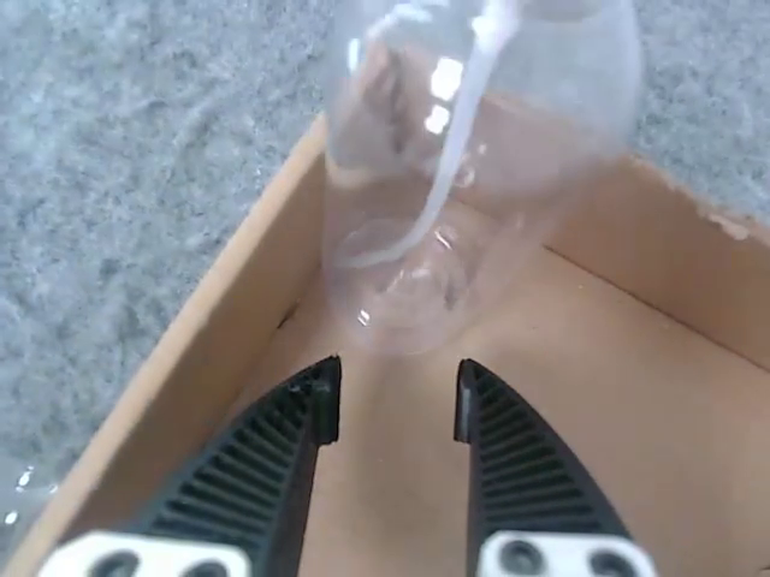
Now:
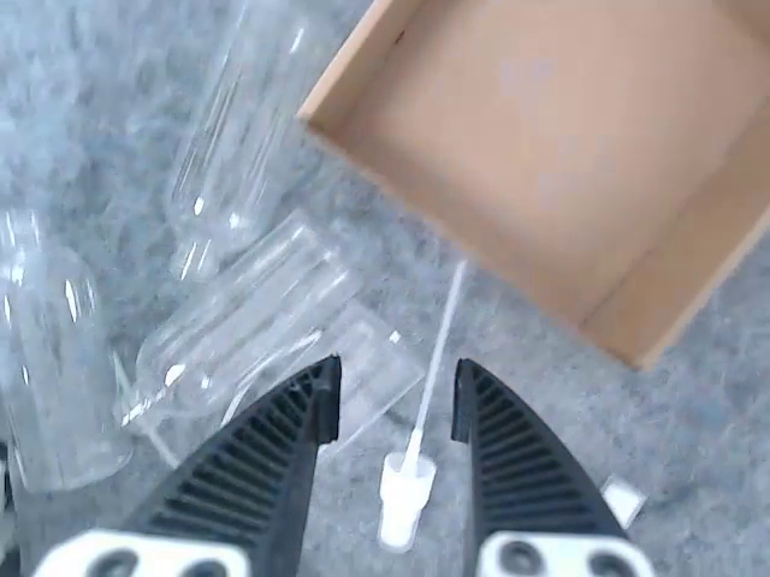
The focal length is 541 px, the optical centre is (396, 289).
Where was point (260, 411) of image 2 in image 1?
on the gripper
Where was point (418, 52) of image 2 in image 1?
hidden
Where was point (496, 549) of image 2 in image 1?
on the gripper
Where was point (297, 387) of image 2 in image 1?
on the gripper
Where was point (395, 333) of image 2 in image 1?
out of view
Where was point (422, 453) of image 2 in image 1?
out of view
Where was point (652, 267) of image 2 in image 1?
out of view
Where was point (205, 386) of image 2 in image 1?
out of view
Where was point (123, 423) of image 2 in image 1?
out of view
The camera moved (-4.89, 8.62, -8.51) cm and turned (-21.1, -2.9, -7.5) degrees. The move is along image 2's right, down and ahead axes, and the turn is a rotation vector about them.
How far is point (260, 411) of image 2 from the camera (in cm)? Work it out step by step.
Same point in image 1: it moves with the camera, so can't triangulate
Depth by eye ≈ 11.0 cm
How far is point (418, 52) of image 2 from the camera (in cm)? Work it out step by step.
Same point in image 1: hidden, so can't triangulate
Depth by eye ≈ 23.7 cm
